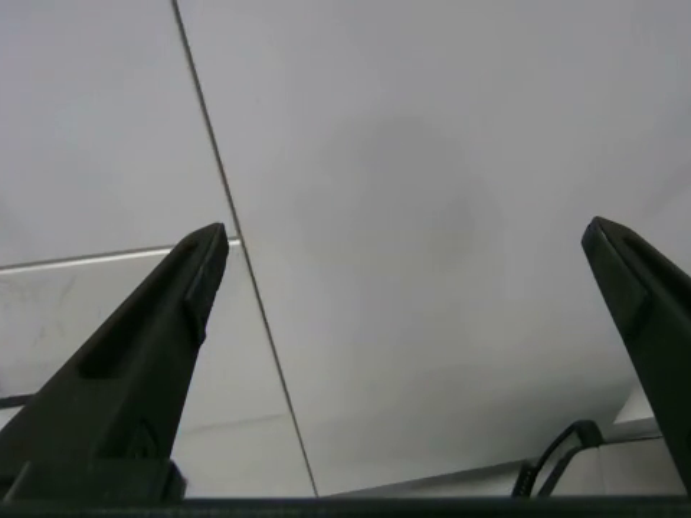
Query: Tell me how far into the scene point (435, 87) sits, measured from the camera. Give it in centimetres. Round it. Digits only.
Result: 24
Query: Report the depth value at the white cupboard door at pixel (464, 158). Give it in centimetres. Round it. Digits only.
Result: 27
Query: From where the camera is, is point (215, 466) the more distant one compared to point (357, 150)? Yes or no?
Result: Yes.
